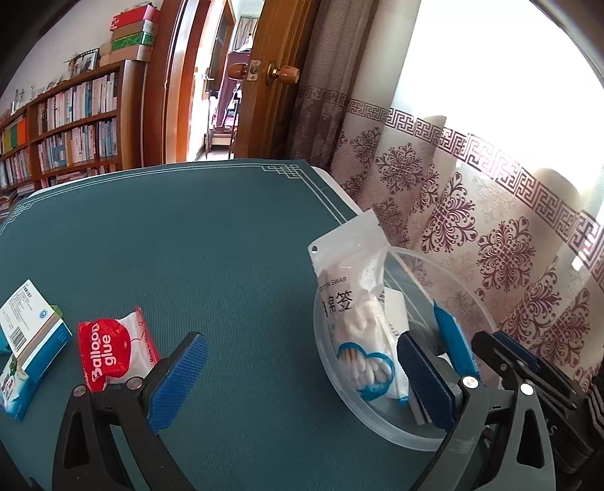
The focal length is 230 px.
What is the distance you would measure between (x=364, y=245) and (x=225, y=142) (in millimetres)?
3171

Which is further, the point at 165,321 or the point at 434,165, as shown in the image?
the point at 434,165

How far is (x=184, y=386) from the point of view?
3.14 inches

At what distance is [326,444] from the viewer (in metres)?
0.129

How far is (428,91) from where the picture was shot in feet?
1.183

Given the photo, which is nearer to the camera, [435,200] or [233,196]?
[233,196]

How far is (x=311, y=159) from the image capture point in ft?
2.600

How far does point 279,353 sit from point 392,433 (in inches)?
4.22

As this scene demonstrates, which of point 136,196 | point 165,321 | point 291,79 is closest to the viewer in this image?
point 165,321

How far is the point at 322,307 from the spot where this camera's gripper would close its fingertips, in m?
0.050

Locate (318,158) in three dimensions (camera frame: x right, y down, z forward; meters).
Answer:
(0.054, -0.387, 0.776)

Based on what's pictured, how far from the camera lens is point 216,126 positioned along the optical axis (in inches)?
93.72

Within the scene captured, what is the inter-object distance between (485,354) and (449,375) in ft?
0.305

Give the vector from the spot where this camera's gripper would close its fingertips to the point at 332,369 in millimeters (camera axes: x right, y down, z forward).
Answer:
(19, 34, 13)

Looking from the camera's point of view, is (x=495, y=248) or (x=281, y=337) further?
(x=495, y=248)

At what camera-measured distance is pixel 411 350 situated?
89mm

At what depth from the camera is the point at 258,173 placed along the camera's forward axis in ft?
1.354

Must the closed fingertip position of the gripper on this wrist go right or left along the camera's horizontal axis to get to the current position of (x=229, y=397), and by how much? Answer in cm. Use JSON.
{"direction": "left", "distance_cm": 5.3}

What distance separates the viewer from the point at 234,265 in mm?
237

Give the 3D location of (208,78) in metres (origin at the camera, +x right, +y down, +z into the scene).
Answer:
(-1.123, -2.206, 1.906)

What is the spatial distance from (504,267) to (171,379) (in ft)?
1.486

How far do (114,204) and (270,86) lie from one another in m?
0.483

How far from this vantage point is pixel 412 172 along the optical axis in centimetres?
50.2

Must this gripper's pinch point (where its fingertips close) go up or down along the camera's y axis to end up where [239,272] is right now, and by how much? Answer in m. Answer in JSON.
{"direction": "up", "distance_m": 0.028}

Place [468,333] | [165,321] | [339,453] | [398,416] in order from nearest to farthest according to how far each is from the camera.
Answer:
[339,453] < [398,416] < [165,321] < [468,333]

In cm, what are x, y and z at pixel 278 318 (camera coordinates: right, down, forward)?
(-2.3, 4.7, 20.3)

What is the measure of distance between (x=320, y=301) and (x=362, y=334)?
0.051 metres
